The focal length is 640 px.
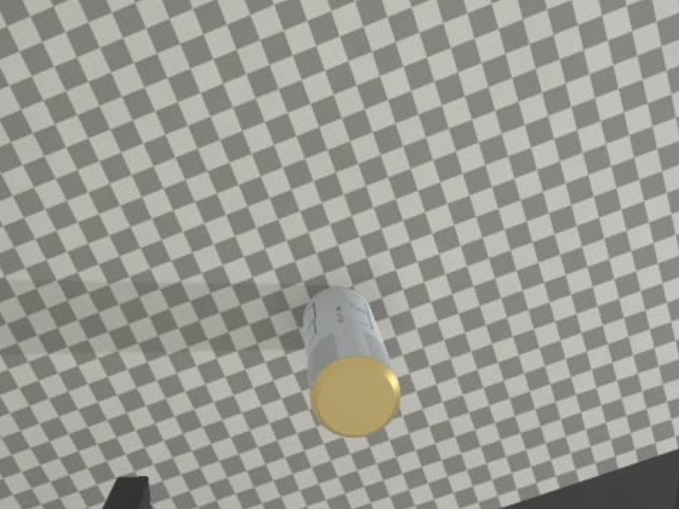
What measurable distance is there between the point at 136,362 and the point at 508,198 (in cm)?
31.1

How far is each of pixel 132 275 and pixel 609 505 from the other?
1.387 m

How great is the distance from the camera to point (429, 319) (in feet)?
1.666

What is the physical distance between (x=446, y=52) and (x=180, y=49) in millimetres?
183

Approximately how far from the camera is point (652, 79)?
1.551 feet

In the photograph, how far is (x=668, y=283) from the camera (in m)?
0.517

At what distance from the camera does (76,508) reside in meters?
0.527

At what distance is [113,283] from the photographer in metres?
0.478

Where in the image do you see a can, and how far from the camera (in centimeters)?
[348,365], 36.6 centimeters

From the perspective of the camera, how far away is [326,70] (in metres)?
0.451

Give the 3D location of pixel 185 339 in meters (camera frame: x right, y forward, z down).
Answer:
(-0.121, 0.495, 0.066)

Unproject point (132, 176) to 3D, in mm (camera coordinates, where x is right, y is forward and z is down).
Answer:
(-150, 458, -56)

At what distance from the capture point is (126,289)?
0.480 meters

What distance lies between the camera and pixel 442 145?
472mm
